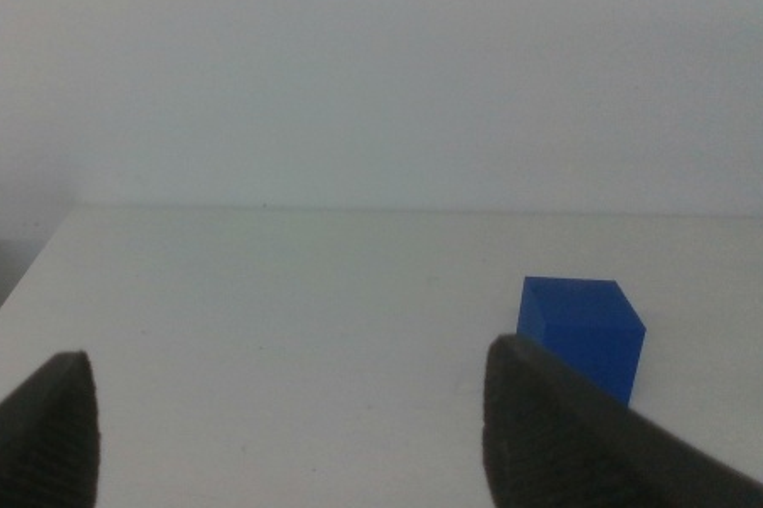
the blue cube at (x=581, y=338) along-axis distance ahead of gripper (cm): 23.5
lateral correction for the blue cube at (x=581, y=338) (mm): right: 152
